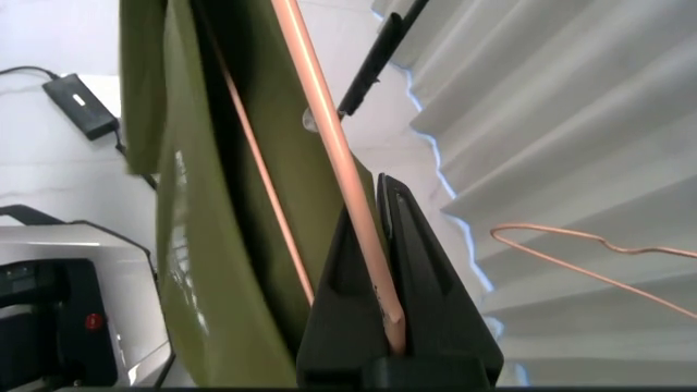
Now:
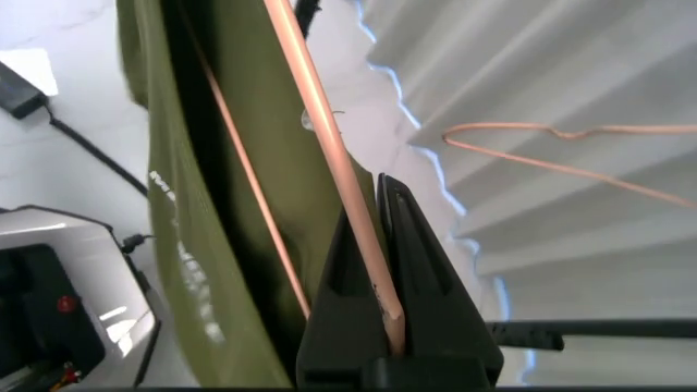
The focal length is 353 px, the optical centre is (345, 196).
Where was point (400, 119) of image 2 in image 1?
[436, 186]
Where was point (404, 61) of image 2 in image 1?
[448, 130]
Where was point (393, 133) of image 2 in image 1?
[428, 198]
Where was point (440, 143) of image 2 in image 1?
[473, 215]
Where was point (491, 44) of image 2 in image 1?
[535, 128]
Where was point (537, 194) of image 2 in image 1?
[571, 283]
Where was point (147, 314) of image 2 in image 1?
[165, 345]
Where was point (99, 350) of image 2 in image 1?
[112, 372]
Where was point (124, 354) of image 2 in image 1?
[132, 382]
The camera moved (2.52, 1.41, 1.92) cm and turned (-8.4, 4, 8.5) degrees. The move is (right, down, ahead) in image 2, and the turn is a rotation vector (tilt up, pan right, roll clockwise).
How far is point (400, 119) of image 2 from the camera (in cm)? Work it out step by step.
Same point in image 1: (436, 186)
Lens distortion: small
Without the rotation = (436, 186) rotated by (8.4, -4, -8.5) degrees = (405, 123)
Shift in x = 405 - 400 = 5 px, too small to triangulate
Depth ≈ 146.5 cm
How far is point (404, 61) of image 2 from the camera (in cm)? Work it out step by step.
Same point in image 1: (448, 130)
Lens distortion: small
Without the rotation = (448, 130) rotated by (8.4, -4, -8.5) degrees = (411, 63)
Shift in x = 411 - 404 = 7 px, too small to triangulate
Depth ≈ 144.1 cm
